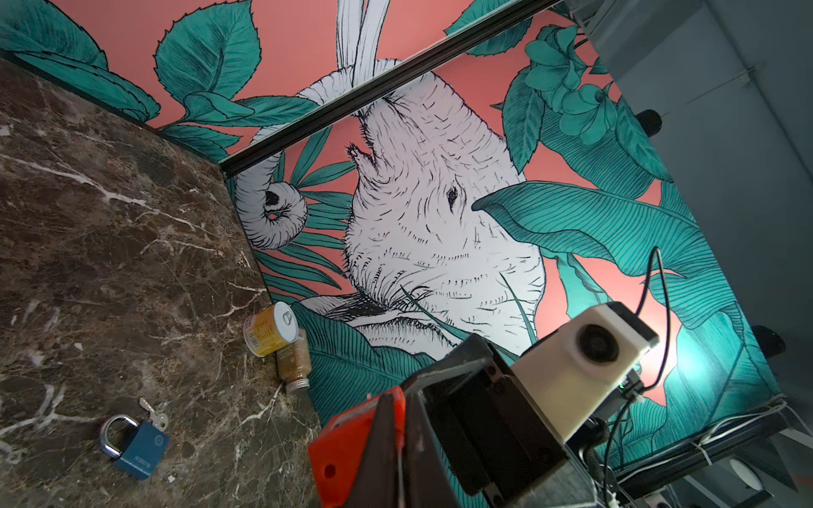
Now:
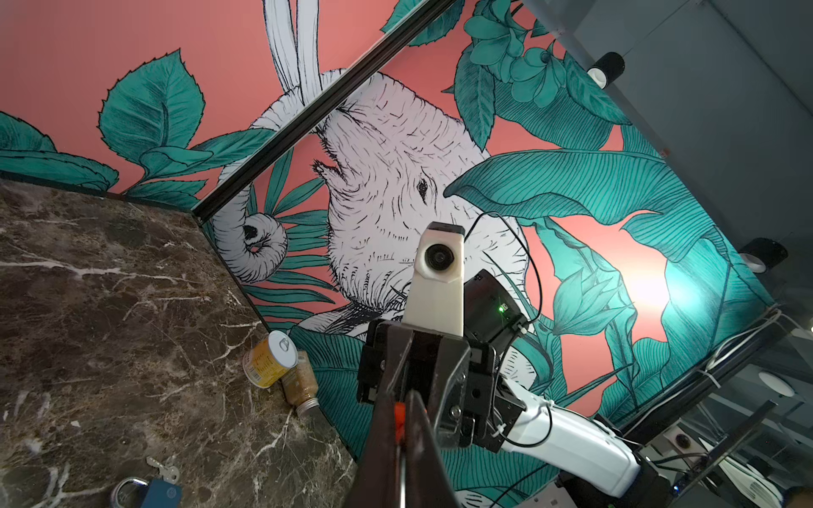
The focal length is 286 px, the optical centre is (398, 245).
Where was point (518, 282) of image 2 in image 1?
[529, 312]
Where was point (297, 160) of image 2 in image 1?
[333, 139]
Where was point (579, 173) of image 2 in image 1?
[611, 218]
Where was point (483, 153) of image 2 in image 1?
[519, 175]
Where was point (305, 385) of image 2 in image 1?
[300, 363]
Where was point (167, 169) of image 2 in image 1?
[207, 115]
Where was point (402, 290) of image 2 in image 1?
[411, 292]
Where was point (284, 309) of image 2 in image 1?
[289, 283]
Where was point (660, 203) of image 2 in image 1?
[686, 267]
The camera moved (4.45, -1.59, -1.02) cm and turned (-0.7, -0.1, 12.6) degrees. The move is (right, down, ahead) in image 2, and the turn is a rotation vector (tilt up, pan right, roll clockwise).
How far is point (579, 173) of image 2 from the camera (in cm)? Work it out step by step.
Same point in image 1: (611, 218)
Lens distortion: small
Without the rotation = (611, 218) rotated by (0.7, 0.1, -12.6) degrees = (601, 168)
Shift in x = 601 - 579 = 22 px
Pixels from centre = 601 - 398 = 203 px
Depth = (focal length * move right - pixels from centre * move ahead) / shift = (286 * 4.45 - 203 * (-1.02)) / 22 = (1272.7 - (-207.06)) / 22 = 1479.76 / 22 = 67.3 cm
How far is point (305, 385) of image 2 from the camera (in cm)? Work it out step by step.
Same point in image 1: (300, 363)
Lens distortion: small, but non-square pixels can throw off triangulation
Depth by eye ≈ 55.7 cm
